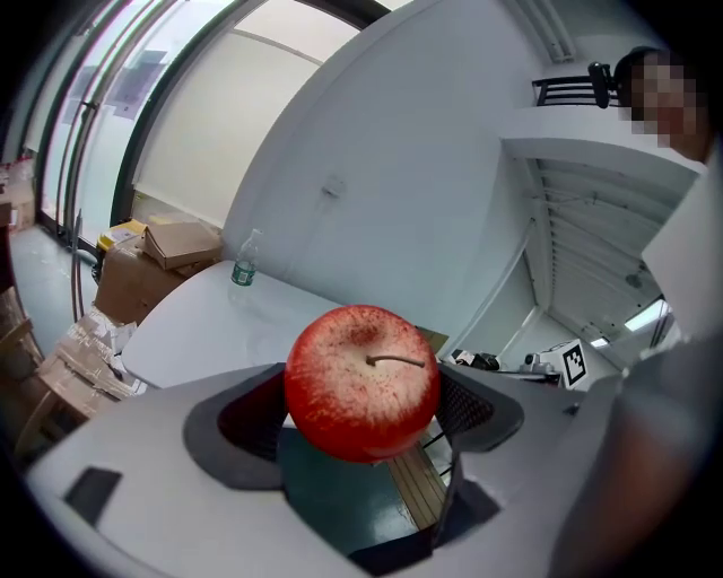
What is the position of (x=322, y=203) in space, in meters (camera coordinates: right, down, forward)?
(-0.174, -0.369, 0.705)

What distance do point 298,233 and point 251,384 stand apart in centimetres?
75.4

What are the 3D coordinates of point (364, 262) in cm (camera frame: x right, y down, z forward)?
(1.4, -12.9, 90.6)

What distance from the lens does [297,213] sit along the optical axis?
27.02 inches

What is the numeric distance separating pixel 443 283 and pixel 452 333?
72.6 centimetres

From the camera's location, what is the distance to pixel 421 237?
968 mm

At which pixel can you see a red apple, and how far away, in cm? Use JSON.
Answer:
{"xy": [362, 382], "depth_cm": 7.6}

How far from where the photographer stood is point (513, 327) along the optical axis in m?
3.219

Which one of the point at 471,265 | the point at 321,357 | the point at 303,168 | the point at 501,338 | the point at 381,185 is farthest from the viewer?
the point at 501,338

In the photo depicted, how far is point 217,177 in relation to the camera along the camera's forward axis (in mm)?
629

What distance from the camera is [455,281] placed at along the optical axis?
126.9 centimetres

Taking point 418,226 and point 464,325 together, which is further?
point 464,325

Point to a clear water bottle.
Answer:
[242,263]

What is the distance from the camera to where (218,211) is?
701 mm

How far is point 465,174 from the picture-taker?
87.3cm

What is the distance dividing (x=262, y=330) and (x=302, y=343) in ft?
1.366

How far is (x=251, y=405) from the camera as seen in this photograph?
6.2 cm

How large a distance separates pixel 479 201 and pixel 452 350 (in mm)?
1596

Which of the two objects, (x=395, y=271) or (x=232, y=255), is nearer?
(x=232, y=255)
